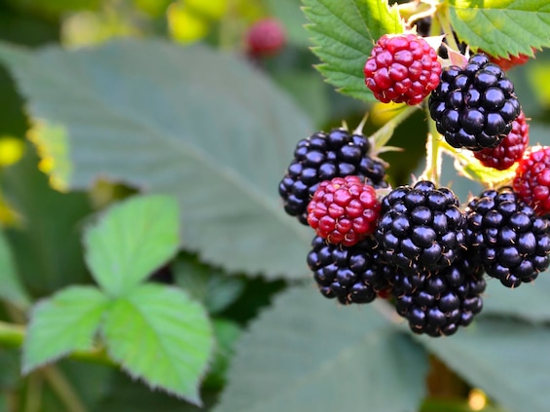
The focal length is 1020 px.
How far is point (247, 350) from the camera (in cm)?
31.4
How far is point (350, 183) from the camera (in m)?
0.231
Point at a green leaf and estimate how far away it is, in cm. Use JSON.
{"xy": [161, 339], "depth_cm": 29.3}
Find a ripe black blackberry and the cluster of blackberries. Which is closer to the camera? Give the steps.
Ripe black blackberry: at (327, 167), depth ≈ 23.9 cm
Cluster of blackberries: at (411, 234), depth ≈ 21.5 cm
Comparison: 21.5 < 23.9
Closer: cluster of blackberries
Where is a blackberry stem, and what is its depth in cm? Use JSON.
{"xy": [432, 151], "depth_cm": 23.1}
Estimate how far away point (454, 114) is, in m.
0.212
